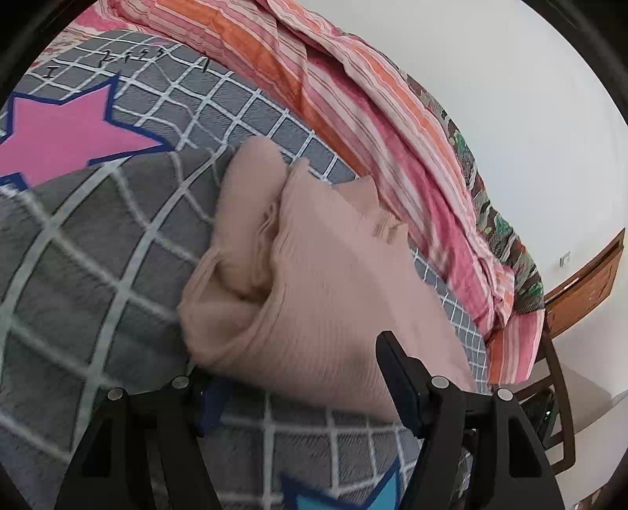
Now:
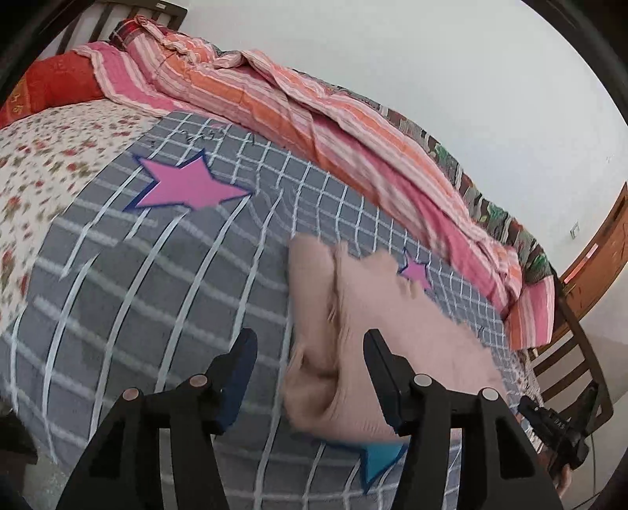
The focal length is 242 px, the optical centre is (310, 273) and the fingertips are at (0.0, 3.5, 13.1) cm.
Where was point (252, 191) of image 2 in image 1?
[171, 142]
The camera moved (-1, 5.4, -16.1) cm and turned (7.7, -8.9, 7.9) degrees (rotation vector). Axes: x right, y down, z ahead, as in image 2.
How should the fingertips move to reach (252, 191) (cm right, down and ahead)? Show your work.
Same point in image 1: (171, 142)
Lens distortion: too large to triangulate
Depth by eye ≈ 32.8 cm
Right of the camera ≈ -8.3 cm
Down from the camera ≈ -11.7 cm
Offset = (right, down, depth) − fingertips = (-8.3, -11.7, 32.8) − (0.0, 3.5, 13.1) = (-8.3, -15.2, 19.7) cm
If I closed now, would that point be between the fingertips? no
